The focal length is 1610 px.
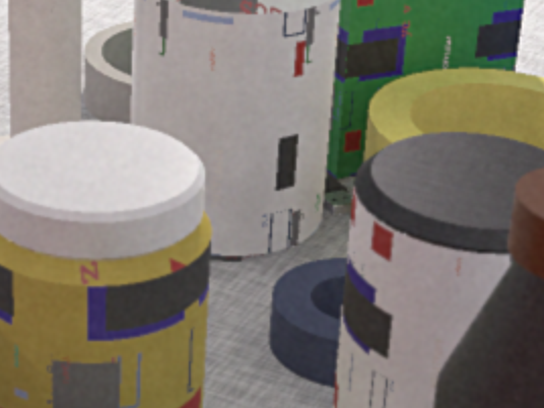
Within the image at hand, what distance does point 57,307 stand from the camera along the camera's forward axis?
1.444 ft

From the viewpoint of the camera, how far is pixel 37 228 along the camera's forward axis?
434 millimetres

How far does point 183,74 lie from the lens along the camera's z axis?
59.0 centimetres

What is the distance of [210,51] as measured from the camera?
583 mm

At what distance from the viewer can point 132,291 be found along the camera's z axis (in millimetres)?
440
